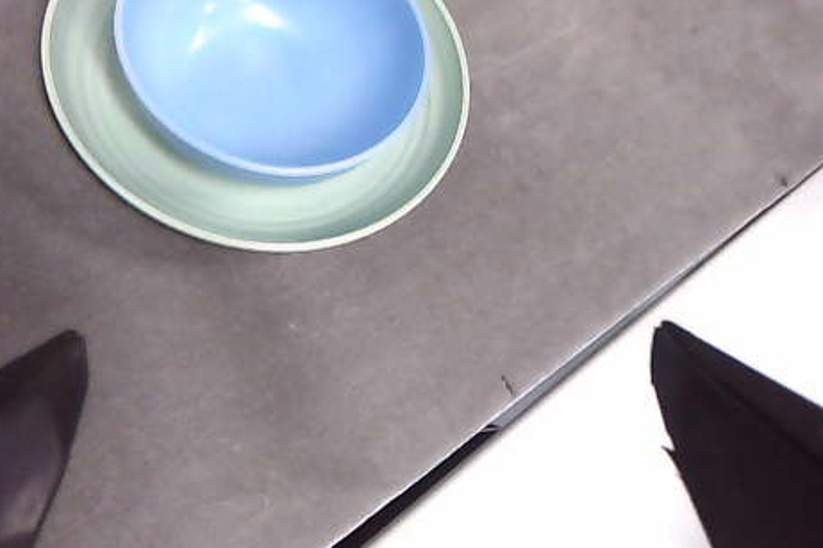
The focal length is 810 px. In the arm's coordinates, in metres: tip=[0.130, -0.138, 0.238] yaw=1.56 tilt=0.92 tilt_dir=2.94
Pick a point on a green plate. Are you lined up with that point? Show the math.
Green plate: pixel (222, 207)
Spot straight below the gripper: (235, 527)
Error right in the picture ≈ -0.017 m
Error up in the picture ≈ 0.126 m
Picture right, in the arm's axes = (cos(yaw), sin(yaw)) = (cos(1.56), sin(1.56)) = (0.011, 1.000)
Picture up, in the arm's axes = (-sin(yaw), cos(yaw)) = (-1.000, 0.011)
Move = error right · picture right + error up · picture up = -0.017 · (0.011, 1.000) + 0.126 · (-1.000, 0.011) = (-0.126, -0.016) m
Target = tip + move = (0.130, -0.138) + (-0.126, -0.016) = (0.004, -0.154) m
Length of the move = √((-0.126)² + (-0.016)²) = 0.127 m
Lined up (within 0.02 m)? 0.127 ≥ 0.02, so no
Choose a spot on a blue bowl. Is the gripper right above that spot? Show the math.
Blue bowl: pixel (274, 41)
Spot straight below the gripper: (235, 527)
Error right in the picture ≈ 0.000 m
Error up in the picture ≈ 0.221 m
Picture right, in the arm's axes = (cos(yaw), sin(yaw)) = (cos(1.56), sin(1.56)) = (0.011, 1.000)
Picture up, in the arm's axes = (-sin(yaw), cos(yaw)) = (-1.000, 0.011)
Move = error right · picture right + error up · picture up = 0.000 · (0.011, 1.000) + 0.221 · (-1.000, 0.011) = (-0.221, 0.002) m
Target = tip + move = (0.130, -0.138) + (-0.221, 0.002) = (-0.091, -0.136) m
Length of the move = √((-0.221)² + 0.002²) = 0.221 m
Lined up (within 0.02 m)? 0.221 ≥ 0.02, so no
